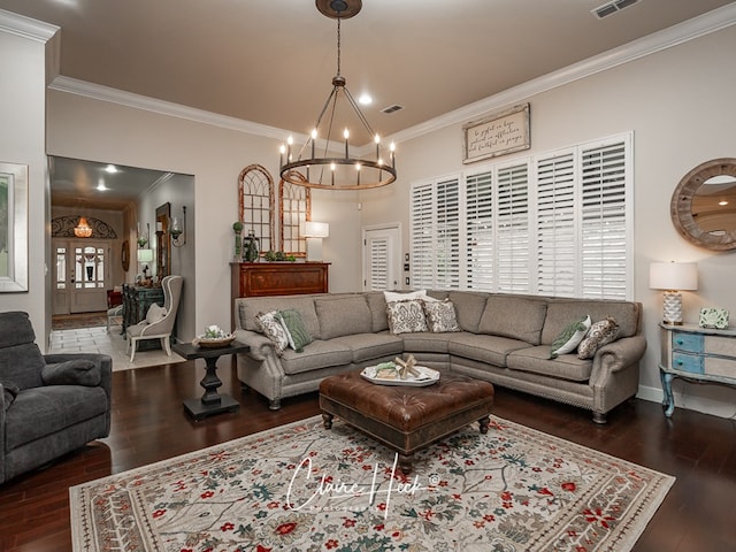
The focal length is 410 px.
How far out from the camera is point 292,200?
6727 millimetres

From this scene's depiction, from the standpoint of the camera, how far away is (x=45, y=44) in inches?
143

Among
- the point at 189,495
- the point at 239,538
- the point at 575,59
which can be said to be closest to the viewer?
the point at 239,538

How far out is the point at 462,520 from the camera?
2111 mm

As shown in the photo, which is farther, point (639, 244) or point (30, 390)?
point (639, 244)

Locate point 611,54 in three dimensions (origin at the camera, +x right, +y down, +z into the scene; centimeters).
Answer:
(245, -223, 411)

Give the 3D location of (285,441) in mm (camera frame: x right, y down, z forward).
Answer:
(-621, 1245, 3072)

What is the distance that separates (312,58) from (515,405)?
4019 millimetres

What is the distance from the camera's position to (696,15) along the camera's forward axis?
351 centimetres

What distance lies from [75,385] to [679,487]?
13.1 ft

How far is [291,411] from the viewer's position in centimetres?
373

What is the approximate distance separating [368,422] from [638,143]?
373 cm

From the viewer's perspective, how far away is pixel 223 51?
4.05m

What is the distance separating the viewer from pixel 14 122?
3.45m

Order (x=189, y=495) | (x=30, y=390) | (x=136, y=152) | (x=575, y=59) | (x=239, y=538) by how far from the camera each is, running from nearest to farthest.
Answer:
(x=239, y=538) → (x=189, y=495) → (x=30, y=390) → (x=575, y=59) → (x=136, y=152)

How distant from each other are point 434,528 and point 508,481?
2.28 ft

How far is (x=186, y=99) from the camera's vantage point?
17.2 feet

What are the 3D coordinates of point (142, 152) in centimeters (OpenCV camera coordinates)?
(-293, -160, 528)

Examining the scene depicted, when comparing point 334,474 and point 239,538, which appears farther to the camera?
point 334,474

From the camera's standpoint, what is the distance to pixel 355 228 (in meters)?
7.43

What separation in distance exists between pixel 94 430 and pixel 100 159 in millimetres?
3530

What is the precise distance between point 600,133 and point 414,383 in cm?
338

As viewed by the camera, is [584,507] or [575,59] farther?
[575,59]
